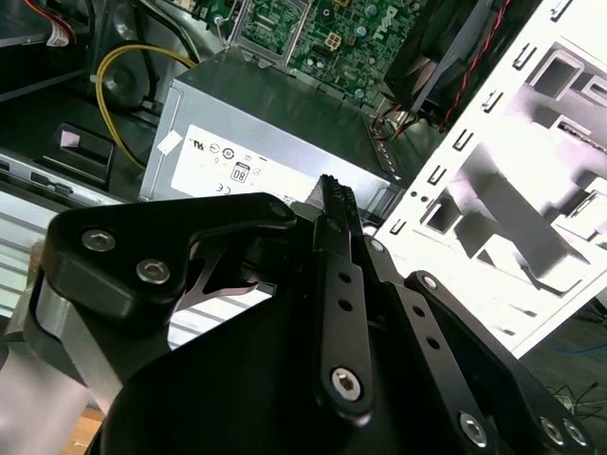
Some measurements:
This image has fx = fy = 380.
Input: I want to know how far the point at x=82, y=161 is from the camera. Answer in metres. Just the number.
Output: 0.221
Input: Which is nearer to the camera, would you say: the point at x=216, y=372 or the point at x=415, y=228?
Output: point at x=216, y=372
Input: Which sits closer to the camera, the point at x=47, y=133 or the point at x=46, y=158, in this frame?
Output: point at x=46, y=158
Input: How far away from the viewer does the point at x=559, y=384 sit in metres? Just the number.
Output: 1.879
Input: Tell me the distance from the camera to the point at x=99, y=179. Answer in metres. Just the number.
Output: 0.224
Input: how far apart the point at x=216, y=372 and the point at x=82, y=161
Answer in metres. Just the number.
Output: 0.204
